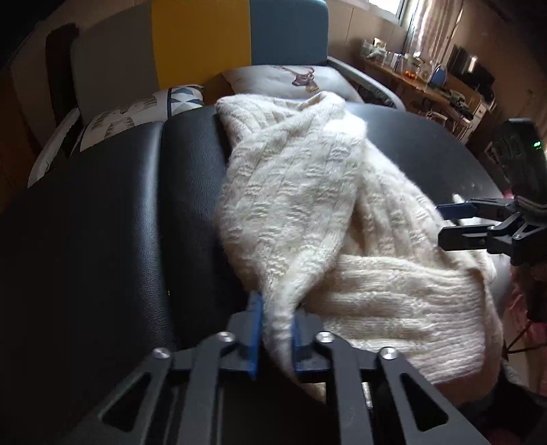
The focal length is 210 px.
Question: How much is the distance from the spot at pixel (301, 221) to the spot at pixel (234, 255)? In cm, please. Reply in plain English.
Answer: Straight line: 5.1 centimetres.

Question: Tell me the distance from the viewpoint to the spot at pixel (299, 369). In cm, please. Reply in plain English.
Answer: Approximately 6.8 centimetres.

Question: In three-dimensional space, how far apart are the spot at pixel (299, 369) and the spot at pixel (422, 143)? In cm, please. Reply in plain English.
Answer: It comes to 50.4 centimetres.

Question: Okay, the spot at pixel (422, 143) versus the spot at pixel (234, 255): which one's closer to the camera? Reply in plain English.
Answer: That would be the spot at pixel (234, 255).

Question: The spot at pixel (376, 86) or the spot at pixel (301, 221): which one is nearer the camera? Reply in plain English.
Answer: Going with the spot at pixel (301, 221).

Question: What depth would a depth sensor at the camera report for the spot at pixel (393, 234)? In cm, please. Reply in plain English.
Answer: I'd estimate 16.1 centimetres.

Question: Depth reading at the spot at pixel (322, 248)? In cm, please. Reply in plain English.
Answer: Depth: 12.9 centimetres.

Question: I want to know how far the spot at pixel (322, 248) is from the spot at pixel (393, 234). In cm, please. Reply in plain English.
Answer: About 8.1 centimetres, straight-line.

